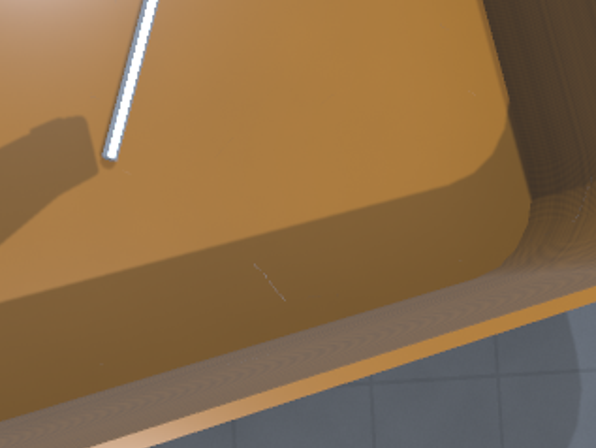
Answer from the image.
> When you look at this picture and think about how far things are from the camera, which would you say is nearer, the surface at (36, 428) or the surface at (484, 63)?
the surface at (36, 428)
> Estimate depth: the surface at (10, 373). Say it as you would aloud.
twenty-six centimetres
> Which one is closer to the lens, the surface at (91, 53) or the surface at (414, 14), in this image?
the surface at (91, 53)
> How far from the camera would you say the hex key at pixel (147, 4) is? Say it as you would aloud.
twenty-eight centimetres
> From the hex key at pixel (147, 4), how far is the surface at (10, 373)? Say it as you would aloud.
eleven centimetres
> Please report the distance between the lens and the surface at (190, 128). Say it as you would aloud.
twenty-nine centimetres
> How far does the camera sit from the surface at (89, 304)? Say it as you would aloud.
twenty-seven centimetres
